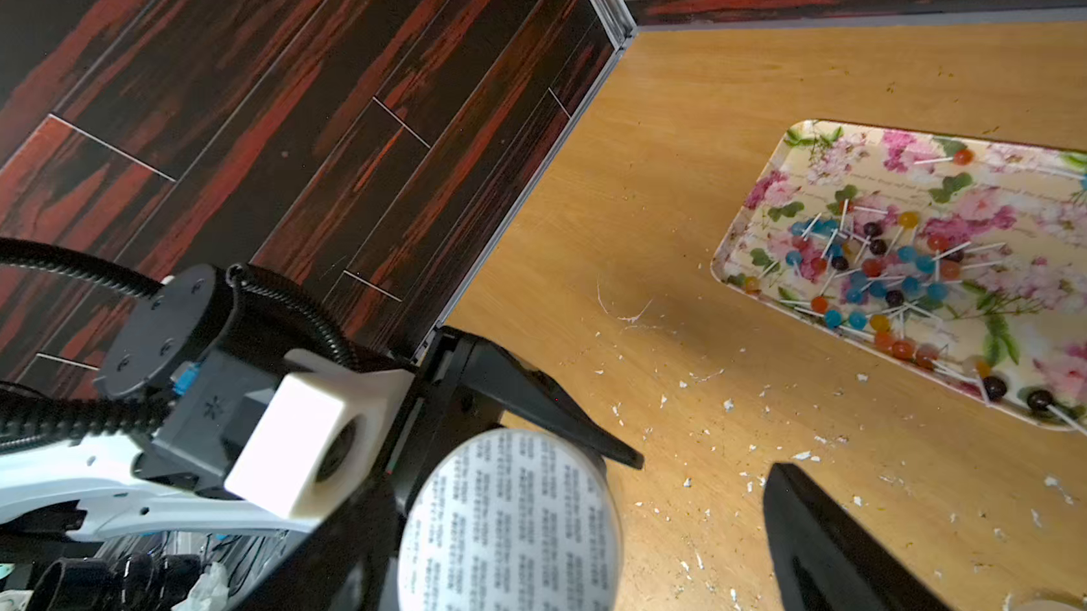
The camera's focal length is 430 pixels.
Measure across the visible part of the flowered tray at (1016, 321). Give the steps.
Actual size ≈ 20.9 cm
Opposite edges: (897, 361), (986, 140)
Size in pixels = √((986 − 897)² + (361 − 140)²) = 238 px
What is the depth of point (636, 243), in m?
0.584
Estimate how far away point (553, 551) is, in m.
0.102
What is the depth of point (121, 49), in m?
0.469
